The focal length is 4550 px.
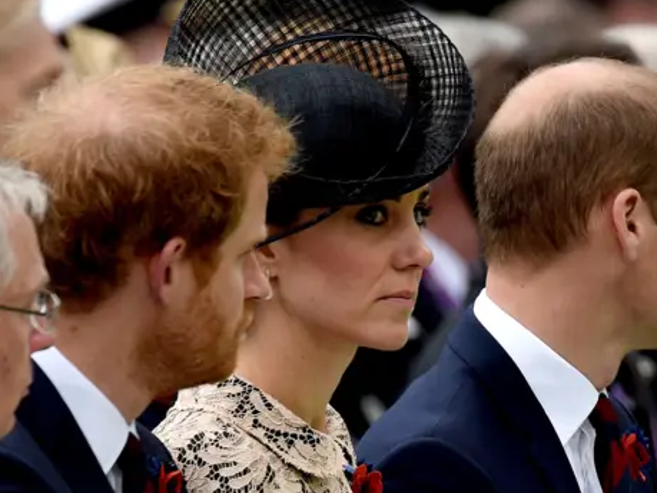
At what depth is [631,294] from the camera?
28.0 ft

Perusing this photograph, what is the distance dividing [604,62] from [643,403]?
342 centimetres

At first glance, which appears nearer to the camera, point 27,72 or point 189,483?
point 189,483

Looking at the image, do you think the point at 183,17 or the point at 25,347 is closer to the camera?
the point at 25,347

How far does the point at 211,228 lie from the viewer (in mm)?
6751

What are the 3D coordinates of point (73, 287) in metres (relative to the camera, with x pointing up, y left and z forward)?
(-0.06, 0.38, 6.71)

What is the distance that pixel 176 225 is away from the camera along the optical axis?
21.9 ft

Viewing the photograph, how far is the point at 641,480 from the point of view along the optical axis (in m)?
8.62

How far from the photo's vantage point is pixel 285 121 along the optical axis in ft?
25.1

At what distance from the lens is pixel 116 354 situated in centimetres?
675

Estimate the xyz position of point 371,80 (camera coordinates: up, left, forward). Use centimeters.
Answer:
(29, -7, 791)

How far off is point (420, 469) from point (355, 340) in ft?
1.12

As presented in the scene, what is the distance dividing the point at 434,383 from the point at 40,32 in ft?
13.7

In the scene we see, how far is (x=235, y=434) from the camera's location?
294 inches

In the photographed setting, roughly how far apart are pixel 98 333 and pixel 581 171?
1.88 m

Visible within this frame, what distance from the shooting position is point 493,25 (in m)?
16.9

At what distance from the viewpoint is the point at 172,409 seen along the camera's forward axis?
7865 millimetres

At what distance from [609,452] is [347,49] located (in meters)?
0.94

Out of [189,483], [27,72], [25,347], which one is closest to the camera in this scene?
[25,347]

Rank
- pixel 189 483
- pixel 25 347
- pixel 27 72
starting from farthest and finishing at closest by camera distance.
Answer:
pixel 27 72
pixel 189 483
pixel 25 347

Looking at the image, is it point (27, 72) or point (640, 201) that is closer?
point (640, 201)

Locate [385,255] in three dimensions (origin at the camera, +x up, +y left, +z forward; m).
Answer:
(-0.02, -0.10, 7.77)

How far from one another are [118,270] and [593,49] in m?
4.34
